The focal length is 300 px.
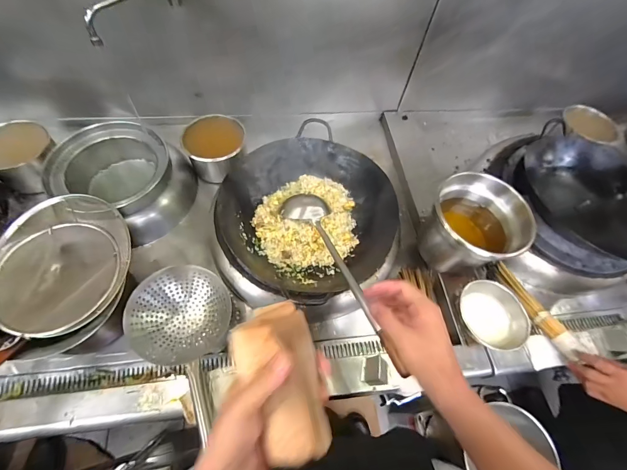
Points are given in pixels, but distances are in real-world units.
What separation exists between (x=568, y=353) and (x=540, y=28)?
0.994m

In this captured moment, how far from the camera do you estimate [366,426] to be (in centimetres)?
126.3

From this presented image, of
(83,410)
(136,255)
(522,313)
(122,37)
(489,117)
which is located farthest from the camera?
(489,117)

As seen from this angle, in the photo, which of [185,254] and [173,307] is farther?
[185,254]

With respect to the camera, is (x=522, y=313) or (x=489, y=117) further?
(x=489, y=117)

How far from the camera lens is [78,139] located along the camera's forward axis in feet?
2.703

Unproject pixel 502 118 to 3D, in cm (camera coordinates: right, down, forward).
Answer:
(74.3, -45.9, 119.7)

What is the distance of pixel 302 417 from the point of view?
0.288m

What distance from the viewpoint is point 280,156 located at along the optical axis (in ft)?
2.735

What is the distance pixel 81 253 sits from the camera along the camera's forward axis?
69.1 cm

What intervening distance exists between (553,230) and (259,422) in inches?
35.70

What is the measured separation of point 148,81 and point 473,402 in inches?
47.52

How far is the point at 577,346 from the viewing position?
0.702 metres

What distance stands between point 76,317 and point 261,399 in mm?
538

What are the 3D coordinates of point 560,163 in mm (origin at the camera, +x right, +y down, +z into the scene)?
(761, -221, 941)

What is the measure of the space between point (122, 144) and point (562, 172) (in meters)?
1.312

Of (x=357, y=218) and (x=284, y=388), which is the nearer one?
(x=284, y=388)

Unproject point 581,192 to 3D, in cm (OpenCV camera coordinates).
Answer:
(79.2, -12.6, 90.1)

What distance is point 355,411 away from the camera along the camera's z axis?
1298mm

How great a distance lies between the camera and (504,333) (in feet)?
2.317

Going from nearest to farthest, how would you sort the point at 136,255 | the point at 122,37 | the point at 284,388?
the point at 284,388, the point at 136,255, the point at 122,37

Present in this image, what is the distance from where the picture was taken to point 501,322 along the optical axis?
0.727 meters

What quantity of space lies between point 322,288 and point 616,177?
2.951ft
